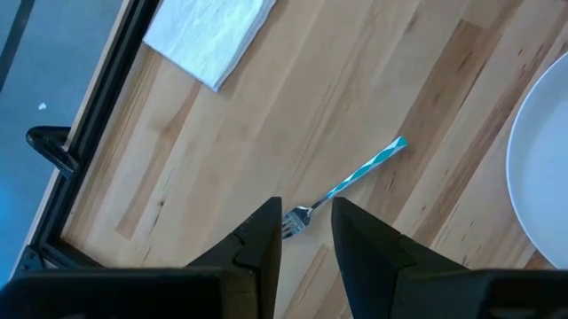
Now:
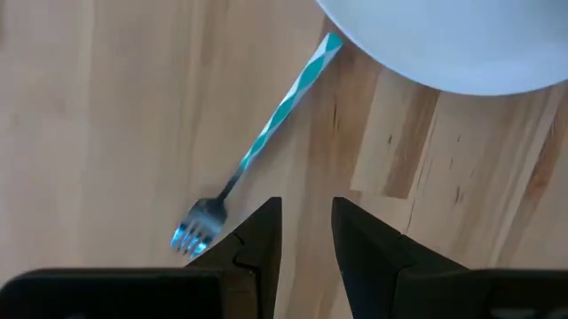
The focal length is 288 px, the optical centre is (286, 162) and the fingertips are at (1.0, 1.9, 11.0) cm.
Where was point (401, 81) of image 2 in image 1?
[439, 176]
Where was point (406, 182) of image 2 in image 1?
[429, 239]
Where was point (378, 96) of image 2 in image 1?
[422, 181]
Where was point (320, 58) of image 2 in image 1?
[391, 149]
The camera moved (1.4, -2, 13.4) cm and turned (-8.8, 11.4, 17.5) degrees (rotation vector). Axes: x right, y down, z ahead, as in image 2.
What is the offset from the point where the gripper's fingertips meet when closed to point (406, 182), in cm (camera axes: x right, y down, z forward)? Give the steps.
Match in image 1: (429, 239)
Lens distortion: small
Without the rotation = (429, 239) rotated by (8.8, -11.4, -17.5) degrees = (370, 156)
Shift in x = 370 - 406 = -36 px
Pixels from centre = 370 - 286 = 84 px
Depth = (focal length * move right - pixels from centre * move ahead) / shift = (288 * 1.4 - 84 * 13.4) / (-36) = (403.2 - 1125.6) / (-36) = -722.4 / (-36) = 20.1 cm
Right of the camera = (x - centre x) * depth / focal length = (406 - 286) * 20.1 / 288 = 8.4 cm
Down from the camera = (y - centre y) * depth / focal length = (182 - 162) * 20.1 / 288 = 1.4 cm
Offset = (right, down, depth) - fingertips = (8.4, 1.4, 20.1) - (1.0, 1.9, 11.0) = (7.4, -0.5, 9.1) cm
Is that point where the fingertips would close? no
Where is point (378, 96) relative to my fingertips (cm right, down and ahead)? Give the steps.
Match in image 1: (422, 181)
Lens distortion: small
Without the rotation = (422, 181) rotated by (8.8, -11.4, -17.5) degrees = (352, 106)
Shift in x = 352 - 378 = -26 px
Pixels from centre = 352 - 286 = 66 px
Depth = (focal length * move right - pixels from centre * move ahead) / shift = (288 * 1.4 - 66 * 13.4) / (-26) = (403.2 - 884.4) / (-26) = -481.2 / (-26) = 18.5 cm
Right of the camera = (x - centre x) * depth / focal length = (378 - 286) * 18.5 / 288 = 5.9 cm
Down from the camera = (y - centre y) * depth / focal length = (96 - 162) * 18.5 / 288 = -4.2 cm
Offset = (right, down, depth) - fingertips = (5.9, -4.2, 18.5) - (1.0, 1.9, 11.0) = (4.9, -6.1, 7.5) cm
Is that point where the fingertips would close? no
